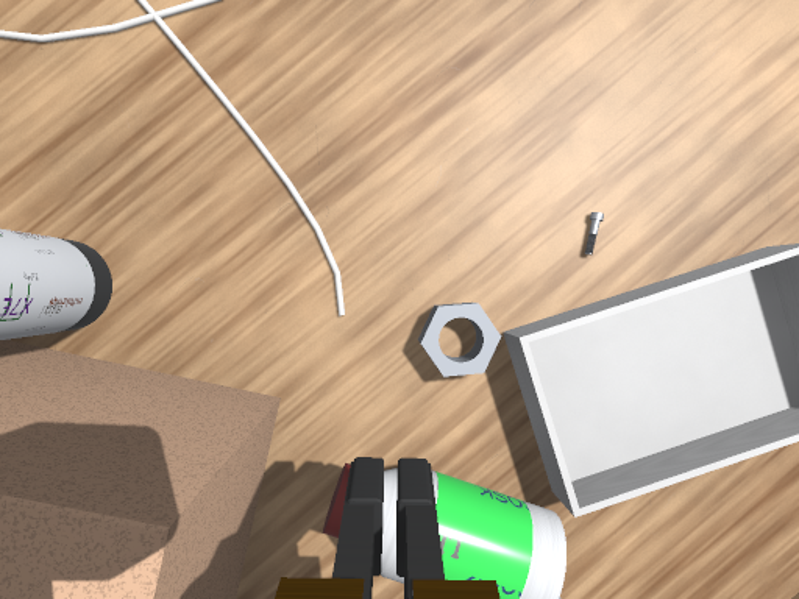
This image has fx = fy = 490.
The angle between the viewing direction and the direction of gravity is 3°.
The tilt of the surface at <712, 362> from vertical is 90°.
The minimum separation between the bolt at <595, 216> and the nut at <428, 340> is 5.9 cm.
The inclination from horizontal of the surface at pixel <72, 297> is 90°.
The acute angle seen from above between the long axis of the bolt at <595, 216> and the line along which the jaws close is 79°.
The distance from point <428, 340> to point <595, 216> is 10.1 cm.
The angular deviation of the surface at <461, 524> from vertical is 55°.
